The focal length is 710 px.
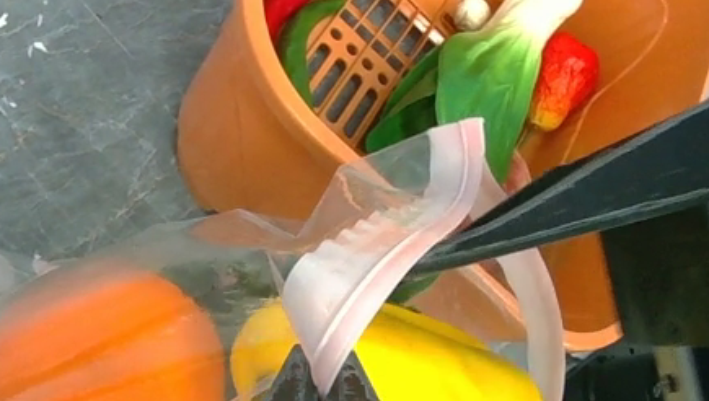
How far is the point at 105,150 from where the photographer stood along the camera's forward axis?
1.389ft

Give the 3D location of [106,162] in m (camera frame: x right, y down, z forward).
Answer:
(-0.149, -0.022, 0.422)

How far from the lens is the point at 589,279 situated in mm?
412

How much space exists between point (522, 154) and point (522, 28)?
9.6 cm

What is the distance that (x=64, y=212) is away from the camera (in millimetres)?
399

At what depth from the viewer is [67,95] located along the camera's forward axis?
1.384 ft

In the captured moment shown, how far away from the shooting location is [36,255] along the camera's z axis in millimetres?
383

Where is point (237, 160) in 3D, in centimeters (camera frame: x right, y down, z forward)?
(-6.2, -2.0, 37.3)

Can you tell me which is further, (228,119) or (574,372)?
(574,372)

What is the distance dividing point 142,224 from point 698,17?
0.42m

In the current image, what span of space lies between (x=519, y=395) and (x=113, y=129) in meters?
0.32

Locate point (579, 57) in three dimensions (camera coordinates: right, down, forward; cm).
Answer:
(17.6, -11.1, 57.4)

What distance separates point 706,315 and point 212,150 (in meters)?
0.27

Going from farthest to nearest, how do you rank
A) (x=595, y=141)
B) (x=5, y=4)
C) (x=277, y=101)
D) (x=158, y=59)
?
(x=595, y=141) → (x=158, y=59) → (x=5, y=4) → (x=277, y=101)

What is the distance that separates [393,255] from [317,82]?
14.76 inches

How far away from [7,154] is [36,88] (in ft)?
0.15

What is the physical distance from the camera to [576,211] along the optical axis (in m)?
0.17

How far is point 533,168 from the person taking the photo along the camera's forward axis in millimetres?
561

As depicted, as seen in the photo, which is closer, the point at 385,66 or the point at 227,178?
the point at 227,178

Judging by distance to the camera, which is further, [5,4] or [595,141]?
[595,141]

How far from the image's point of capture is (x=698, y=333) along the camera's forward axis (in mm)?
191

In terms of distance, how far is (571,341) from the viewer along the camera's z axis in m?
0.34

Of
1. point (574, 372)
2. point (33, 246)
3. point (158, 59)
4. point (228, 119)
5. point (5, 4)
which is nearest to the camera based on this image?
point (228, 119)
